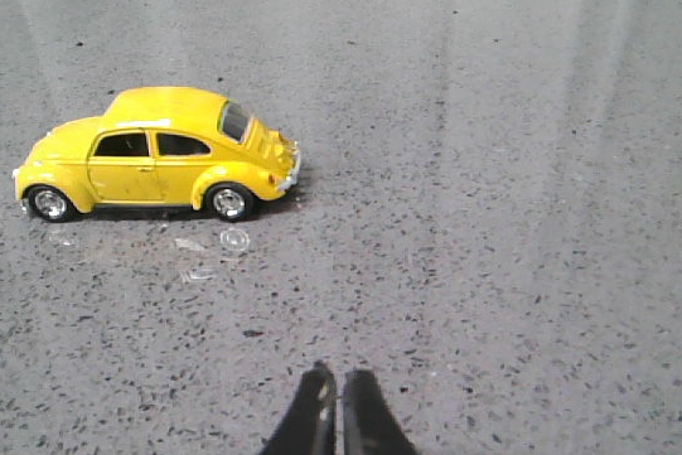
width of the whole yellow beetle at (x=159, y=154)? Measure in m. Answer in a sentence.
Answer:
To fit around the whole yellow beetle at (x=159, y=154), the fingers should spread 0.047 metres.
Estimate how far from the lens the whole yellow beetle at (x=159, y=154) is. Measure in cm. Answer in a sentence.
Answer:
The range from the camera to the whole yellow beetle at (x=159, y=154) is 22.8 centimetres.
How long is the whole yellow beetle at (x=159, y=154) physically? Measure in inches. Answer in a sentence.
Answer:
The length of the whole yellow beetle at (x=159, y=154) is about 4.2 inches.
